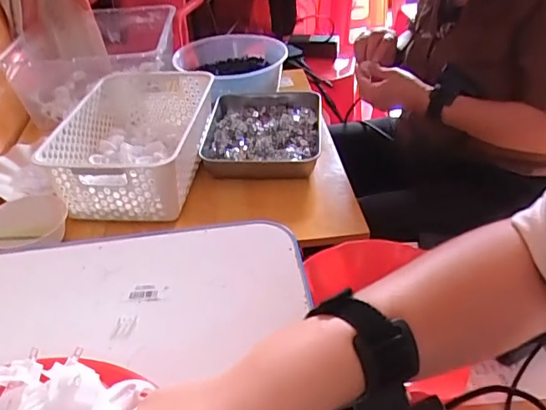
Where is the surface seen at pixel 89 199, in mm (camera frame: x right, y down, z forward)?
(-269, -8, 734)

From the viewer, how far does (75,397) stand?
30.0cm

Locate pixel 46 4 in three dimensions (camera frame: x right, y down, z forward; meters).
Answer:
(-0.524, -0.463, 1.164)

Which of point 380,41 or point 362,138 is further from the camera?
point 362,138

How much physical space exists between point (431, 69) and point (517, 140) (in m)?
0.201

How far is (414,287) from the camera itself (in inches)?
11.92

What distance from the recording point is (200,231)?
50.9cm

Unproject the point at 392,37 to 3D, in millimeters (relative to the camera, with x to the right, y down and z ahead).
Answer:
(225, -316, 950)

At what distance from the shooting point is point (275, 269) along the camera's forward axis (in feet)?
1.540

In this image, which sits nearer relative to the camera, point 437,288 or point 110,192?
point 437,288

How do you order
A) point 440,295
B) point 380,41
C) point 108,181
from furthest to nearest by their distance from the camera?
1. point 380,41
2. point 108,181
3. point 440,295

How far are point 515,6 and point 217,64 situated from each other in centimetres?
73.5

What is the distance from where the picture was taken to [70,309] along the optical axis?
0.434 meters

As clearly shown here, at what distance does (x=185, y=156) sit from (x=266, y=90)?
330mm

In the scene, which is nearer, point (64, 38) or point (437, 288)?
point (437, 288)

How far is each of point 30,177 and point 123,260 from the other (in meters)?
0.516

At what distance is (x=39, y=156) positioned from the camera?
0.739 meters

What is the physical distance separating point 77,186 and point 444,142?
58.3cm

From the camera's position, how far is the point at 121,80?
3.126 ft

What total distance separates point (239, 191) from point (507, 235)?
1.790 ft

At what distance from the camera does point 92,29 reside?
1.244 meters

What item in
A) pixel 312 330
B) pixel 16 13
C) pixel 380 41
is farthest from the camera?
pixel 16 13

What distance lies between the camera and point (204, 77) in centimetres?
92.6
